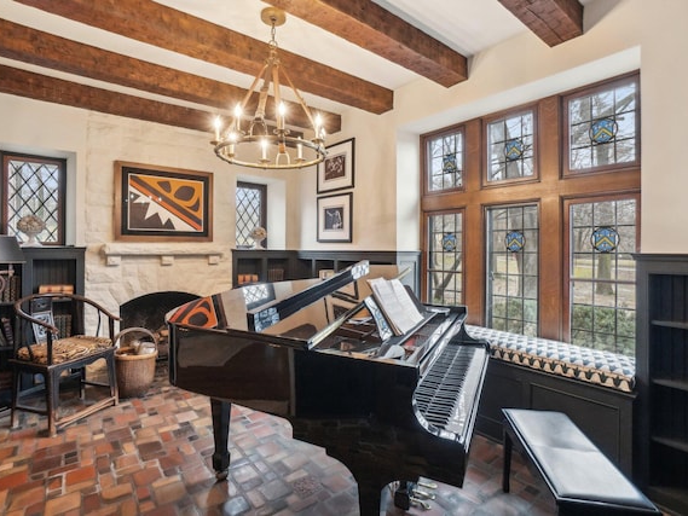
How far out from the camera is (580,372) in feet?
7.43

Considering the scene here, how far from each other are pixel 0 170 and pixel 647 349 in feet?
17.4

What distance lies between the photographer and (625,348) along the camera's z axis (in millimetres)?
2550

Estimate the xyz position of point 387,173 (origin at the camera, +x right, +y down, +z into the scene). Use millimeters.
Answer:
(441, -867, 3757)

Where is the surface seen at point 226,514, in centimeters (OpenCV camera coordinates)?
(-61, 134, 189)

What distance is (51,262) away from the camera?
353 cm

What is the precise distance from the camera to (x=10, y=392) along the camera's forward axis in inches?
124

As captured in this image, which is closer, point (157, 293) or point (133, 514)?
point (133, 514)

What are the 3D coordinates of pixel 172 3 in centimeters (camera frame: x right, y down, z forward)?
(-108, -160, 226)

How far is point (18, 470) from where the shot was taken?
217 cm

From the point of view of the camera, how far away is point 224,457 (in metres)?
2.17

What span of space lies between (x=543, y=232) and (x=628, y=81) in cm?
112

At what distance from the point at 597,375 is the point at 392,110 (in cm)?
282

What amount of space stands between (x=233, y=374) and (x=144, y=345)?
2370mm

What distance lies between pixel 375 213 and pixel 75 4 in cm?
279

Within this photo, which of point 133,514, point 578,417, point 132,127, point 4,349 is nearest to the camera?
point 133,514

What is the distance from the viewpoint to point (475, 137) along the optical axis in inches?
132

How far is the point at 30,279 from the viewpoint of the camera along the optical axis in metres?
3.21

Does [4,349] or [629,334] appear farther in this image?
[4,349]

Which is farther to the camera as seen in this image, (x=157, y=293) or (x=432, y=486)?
(x=157, y=293)

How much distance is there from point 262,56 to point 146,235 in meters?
2.34

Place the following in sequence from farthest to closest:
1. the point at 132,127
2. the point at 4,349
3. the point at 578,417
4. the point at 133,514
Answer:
the point at 132,127, the point at 4,349, the point at 578,417, the point at 133,514

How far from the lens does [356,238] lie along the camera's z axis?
13.4 feet
